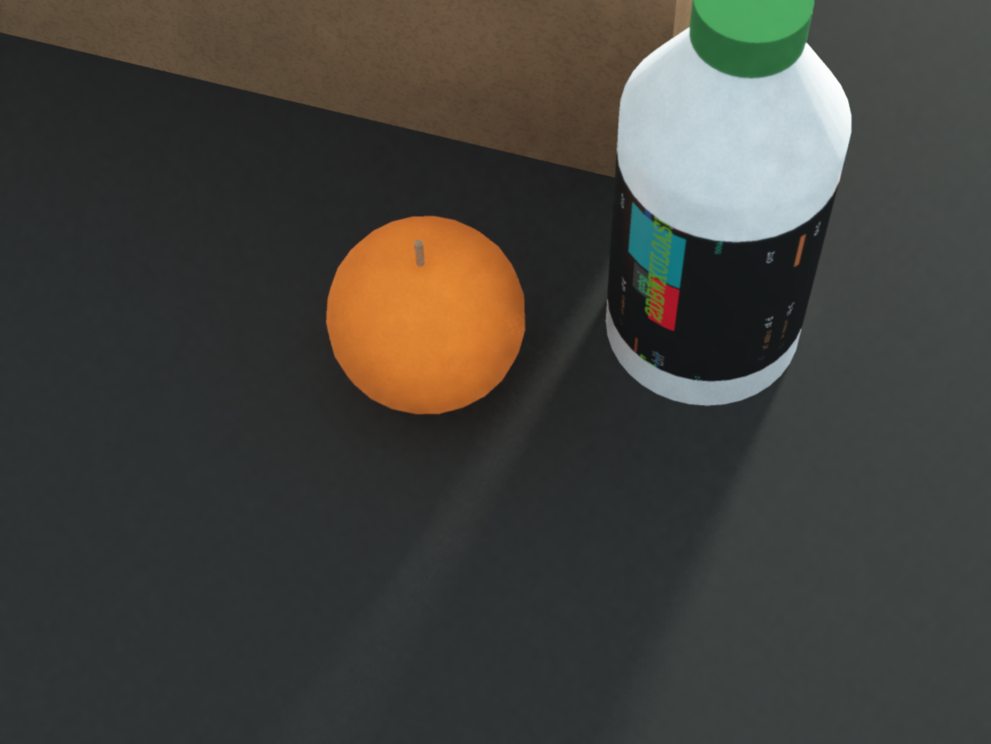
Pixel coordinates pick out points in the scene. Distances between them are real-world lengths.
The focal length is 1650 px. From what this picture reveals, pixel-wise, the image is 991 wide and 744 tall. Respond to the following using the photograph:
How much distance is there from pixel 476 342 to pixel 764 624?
11.8 cm

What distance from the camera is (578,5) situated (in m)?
0.504

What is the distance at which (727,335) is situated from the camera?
0.487 meters

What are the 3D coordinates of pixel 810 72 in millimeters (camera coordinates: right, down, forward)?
(82, -78, 428)

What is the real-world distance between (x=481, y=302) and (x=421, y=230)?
0.098ft

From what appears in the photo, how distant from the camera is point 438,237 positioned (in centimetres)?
49.1

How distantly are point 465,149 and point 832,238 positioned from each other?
13.0 centimetres

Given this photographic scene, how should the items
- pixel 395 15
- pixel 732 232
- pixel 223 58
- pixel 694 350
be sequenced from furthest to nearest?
pixel 223 58, pixel 395 15, pixel 694 350, pixel 732 232

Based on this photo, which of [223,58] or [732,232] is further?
[223,58]

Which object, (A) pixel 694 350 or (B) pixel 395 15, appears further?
(B) pixel 395 15

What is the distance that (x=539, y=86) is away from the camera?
21.31 inches

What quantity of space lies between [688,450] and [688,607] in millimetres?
52

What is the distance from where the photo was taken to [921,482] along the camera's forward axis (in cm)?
50.7

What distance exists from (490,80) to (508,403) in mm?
109

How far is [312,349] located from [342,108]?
0.324 ft

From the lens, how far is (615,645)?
1.580 feet

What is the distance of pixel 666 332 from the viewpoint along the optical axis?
0.493 metres

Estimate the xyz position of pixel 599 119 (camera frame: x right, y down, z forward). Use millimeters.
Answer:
(34, -84, 546)

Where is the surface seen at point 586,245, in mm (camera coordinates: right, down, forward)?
(31, -43, 555)

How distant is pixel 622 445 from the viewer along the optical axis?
516mm

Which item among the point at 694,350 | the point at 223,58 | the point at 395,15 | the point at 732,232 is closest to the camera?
the point at 732,232

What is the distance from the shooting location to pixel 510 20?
51.9 cm
